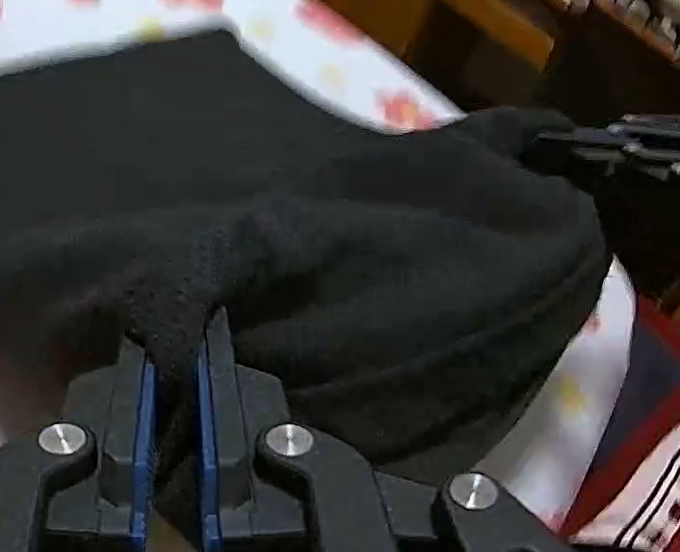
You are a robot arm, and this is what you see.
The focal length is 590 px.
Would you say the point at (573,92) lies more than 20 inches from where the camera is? yes
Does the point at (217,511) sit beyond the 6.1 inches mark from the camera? no
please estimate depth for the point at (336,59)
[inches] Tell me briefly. Its depth is about 17.9 inches.
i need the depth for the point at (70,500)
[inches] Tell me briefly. Its depth is about 2.7 inches.
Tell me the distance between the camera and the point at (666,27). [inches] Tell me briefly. 49.5 inches from the camera.
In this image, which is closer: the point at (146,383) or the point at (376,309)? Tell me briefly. The point at (146,383).
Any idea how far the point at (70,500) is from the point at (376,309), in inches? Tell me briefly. Approximately 3.4 inches.
